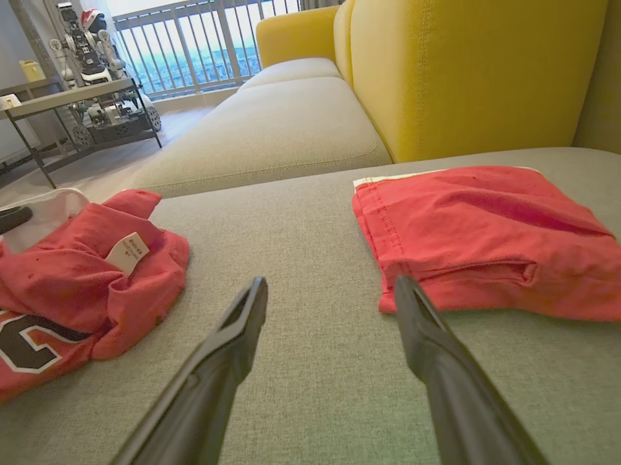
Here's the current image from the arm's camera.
> Next, the distance between the garment at pixel [67, 291] and point [305, 167].
I get 18.7 inches.
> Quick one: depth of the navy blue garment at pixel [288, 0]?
I can't see the navy blue garment here.
